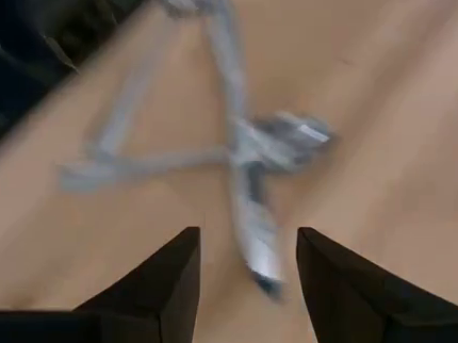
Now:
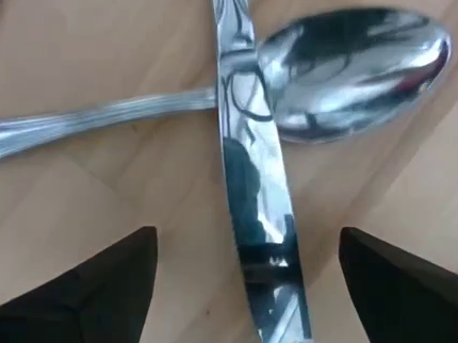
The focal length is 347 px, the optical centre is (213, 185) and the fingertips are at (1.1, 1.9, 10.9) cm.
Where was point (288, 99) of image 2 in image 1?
[263, 151]
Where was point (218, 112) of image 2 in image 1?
[229, 163]
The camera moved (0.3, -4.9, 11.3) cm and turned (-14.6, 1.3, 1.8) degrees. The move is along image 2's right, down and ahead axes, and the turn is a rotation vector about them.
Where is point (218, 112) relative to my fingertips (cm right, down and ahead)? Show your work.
In image 1: (229, 163)
Lens distortion: small
Corrected for the turn = (229, 163) rotated by (14.6, -1.3, -1.8) degrees = (220, 70)
Parallax in y = 70 - 112 = -42 px
Pixels from centre = 70 - 185 = -115 px
Depth = (focal length * move down - pixels from centre * move ahead) / parallax = (347 * (-4.9) - (-115) * 11.3) / (-42) = (-1700.3 - (-1299.5)) / (-42) = -400.8 / (-42) = 9.5 cm
Right of the camera = (x - centre x) * depth / focal length = (218 - 213) * 9.5 / 347 = 0.1 cm
Down from the camera = (y - centre y) * depth / focal length = (112 - 185) * 9.5 / 347 = -2.0 cm
From the fingertips = (right, down, depth) - fingertips = (0.1, -2.0, 9.5) - (1.1, 1.9, 10.9) = (-1.0, -3.9, -1.4) cm
Is that point where the fingertips would close? no
